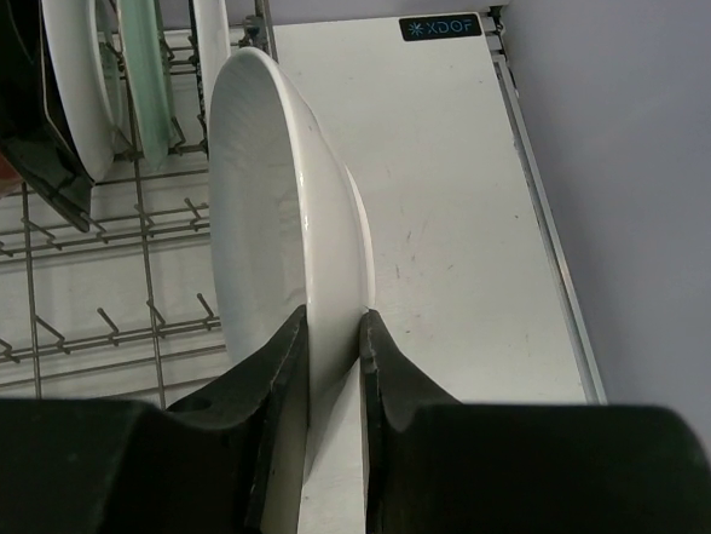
Out of the small dark sticker at (440, 27) and the spot at (30, 331), which is closer in? -> The spot at (30, 331).
Give an estimate of the distance between the small dark sticker at (440, 27) and the spot at (608, 9). -> Roughly 21.0 centimetres.
Now determine: the spot at (693, 343) or the white desk at (454, 211), which is farther from the camera? -> The white desk at (454, 211).
What's the 3D distance the white desk at (454, 211) to the spot at (271, 459)? -> Roughly 52.9 centimetres.
Does the spot at (578, 161) lie beyond 20 centimetres of the camera? Write 1 for yes and 0 for no. -> 1
From the camera, how far is the spot at (619, 13)? -> Roughly 46.9 centimetres.
Where along the depth axis is the spot at (271, 459), counting from the camera? -> Roughly 6.6 centimetres.
